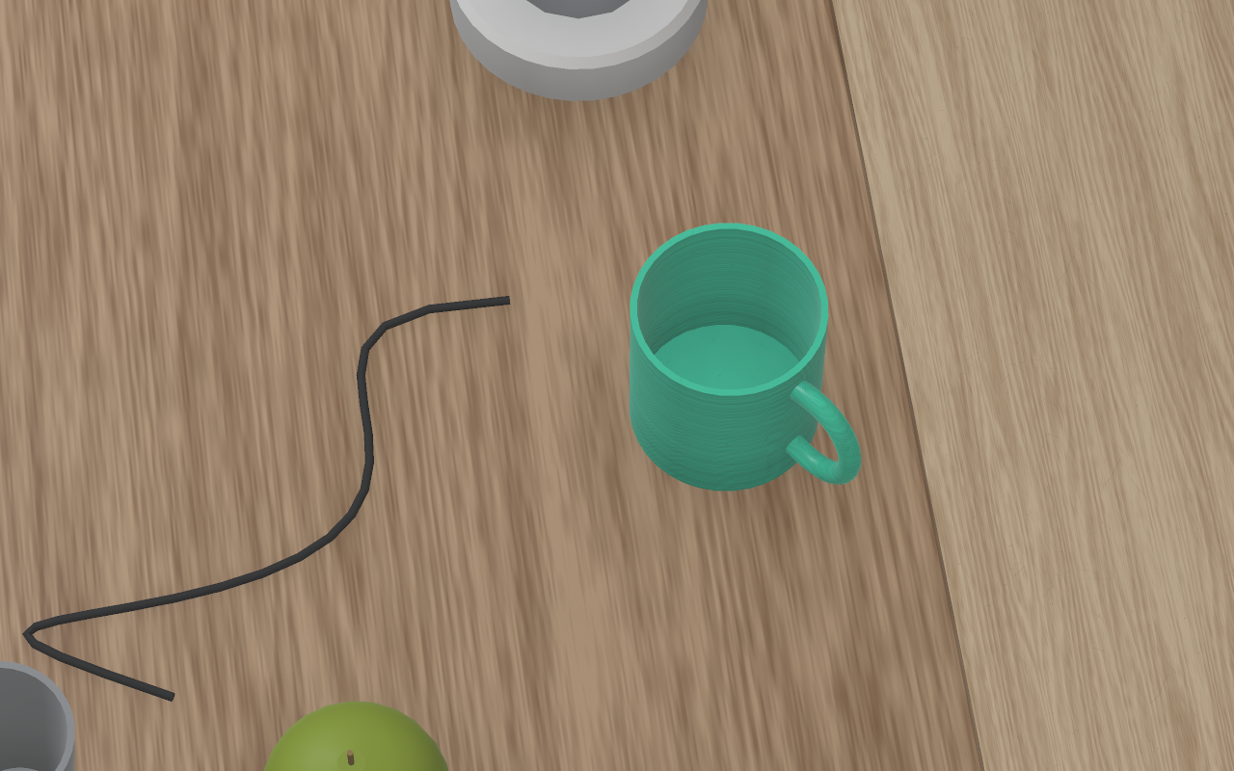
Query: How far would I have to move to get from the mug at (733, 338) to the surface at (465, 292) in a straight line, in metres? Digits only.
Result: 0.12
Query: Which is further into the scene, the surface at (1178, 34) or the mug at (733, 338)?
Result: surface at (1178, 34)
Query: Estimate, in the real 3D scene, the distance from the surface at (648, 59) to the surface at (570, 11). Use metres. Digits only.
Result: 0.04
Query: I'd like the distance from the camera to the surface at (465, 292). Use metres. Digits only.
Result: 1.90
